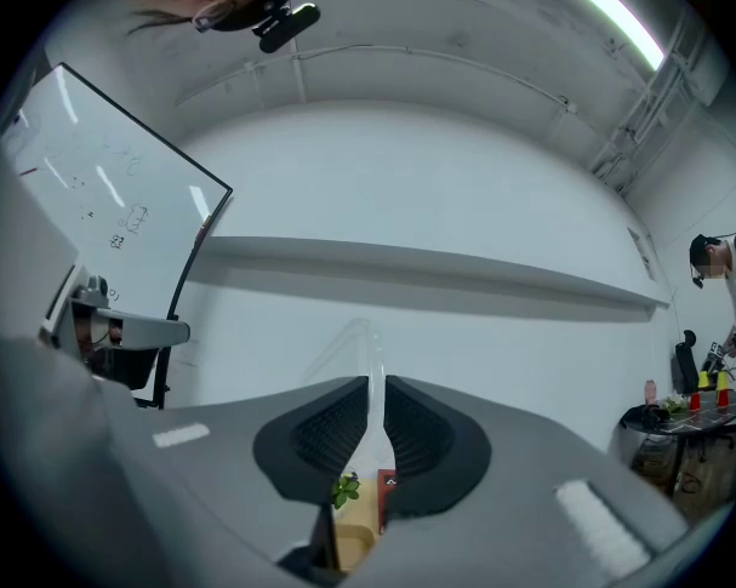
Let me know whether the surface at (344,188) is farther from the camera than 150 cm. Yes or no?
No.
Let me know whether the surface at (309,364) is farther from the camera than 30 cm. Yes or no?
Yes.
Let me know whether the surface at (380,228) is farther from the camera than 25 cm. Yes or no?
Yes.
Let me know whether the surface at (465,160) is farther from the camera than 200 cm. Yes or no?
No.
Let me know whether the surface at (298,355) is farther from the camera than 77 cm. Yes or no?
No.
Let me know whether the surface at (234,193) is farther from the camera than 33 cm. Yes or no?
Yes.
